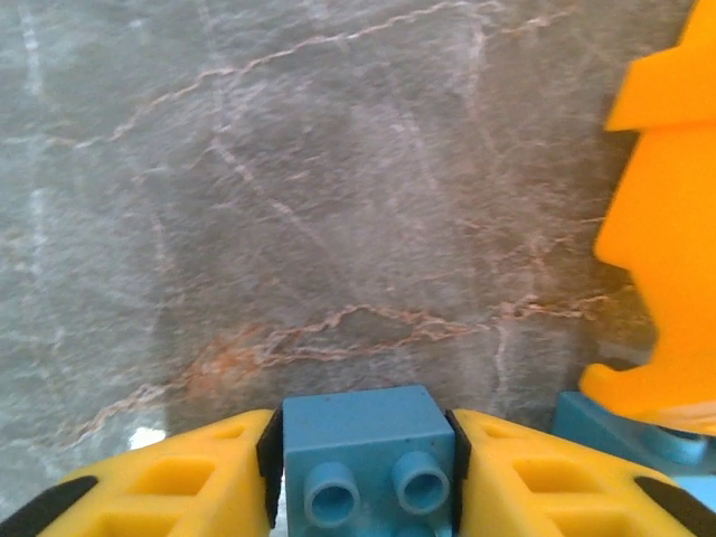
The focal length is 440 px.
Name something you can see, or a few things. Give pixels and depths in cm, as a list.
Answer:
- orange bin wall (671, 224): 7.3 cm
- light blue brick (364, 442): 7.7 cm

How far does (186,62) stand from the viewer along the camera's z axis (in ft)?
0.25

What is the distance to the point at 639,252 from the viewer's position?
0.08 m

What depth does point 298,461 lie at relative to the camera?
75mm

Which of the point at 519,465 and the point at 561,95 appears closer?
the point at 519,465

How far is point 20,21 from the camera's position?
7.2 cm

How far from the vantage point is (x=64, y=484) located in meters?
0.06

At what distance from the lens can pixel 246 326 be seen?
89mm

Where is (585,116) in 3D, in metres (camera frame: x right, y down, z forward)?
(0.048, -0.032, 0.093)

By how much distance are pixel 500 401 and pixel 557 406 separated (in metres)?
0.01

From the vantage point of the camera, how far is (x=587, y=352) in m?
0.10

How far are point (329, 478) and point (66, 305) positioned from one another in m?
0.06

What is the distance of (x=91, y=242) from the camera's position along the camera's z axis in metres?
0.08

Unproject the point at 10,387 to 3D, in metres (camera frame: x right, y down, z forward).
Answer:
(-0.067, 0.023, 0.083)

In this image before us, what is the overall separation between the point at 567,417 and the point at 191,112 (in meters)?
0.10

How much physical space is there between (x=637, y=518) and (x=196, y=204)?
0.274 ft
